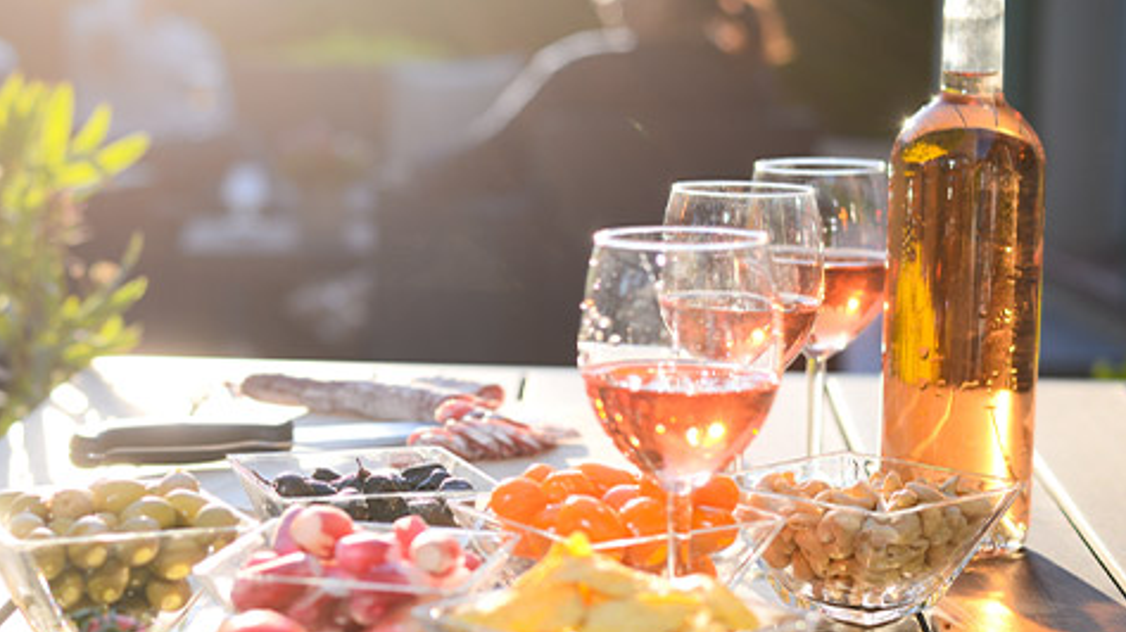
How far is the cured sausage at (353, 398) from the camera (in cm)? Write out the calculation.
Endpoints: (234, 391), (505, 398)
Physical size ~ 30.4 cm
Size in the image = sqrt((505 - 234)**2 + (398 - 391)**2) = 271 px
Focal length ~ 1690 px
Depth = focal length * physical size / size in the image = 1690 * 30.4 / 271 = 189.6 cm
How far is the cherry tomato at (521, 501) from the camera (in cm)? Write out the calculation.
Endpoints: (488, 503), (548, 503)
Physical size ~ 4.3 cm
Size in the image = 548 - 488 = 60 px
Depth = focal length * physical size / size in the image = 1690 * 4.3 / 60 = 121.1 cm
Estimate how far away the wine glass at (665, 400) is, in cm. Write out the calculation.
Endpoints: (678, 227), (678, 574)
Physical size ~ 21.9 cm
Size in the image = 574 - 227 = 347 px
Depth = focal length * physical size / size in the image = 1690 * 21.9 / 347 = 106.7 cm
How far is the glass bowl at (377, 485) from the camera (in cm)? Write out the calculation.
Endpoints: (239, 482), (494, 482)
Physical size ~ 20.1 cm
Size in the image = 494 - 239 = 255 px
Depth = focal length * physical size / size in the image = 1690 * 20.1 / 255 = 133.2 cm
